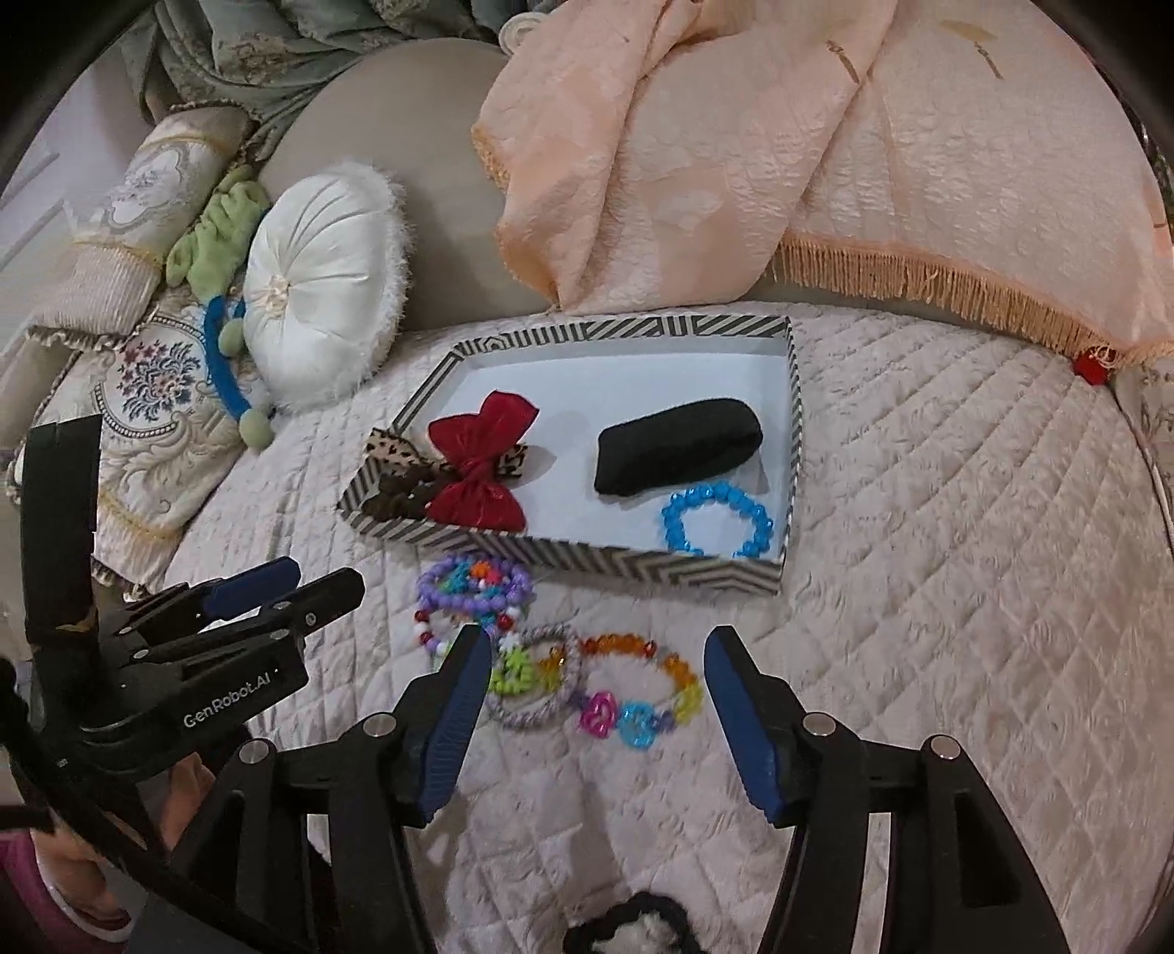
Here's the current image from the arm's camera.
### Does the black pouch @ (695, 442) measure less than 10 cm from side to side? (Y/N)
Y

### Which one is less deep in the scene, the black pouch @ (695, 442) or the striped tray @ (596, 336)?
black pouch

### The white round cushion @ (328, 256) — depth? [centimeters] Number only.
44

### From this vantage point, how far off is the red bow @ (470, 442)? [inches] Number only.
12

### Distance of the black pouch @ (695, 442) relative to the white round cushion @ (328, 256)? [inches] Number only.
21

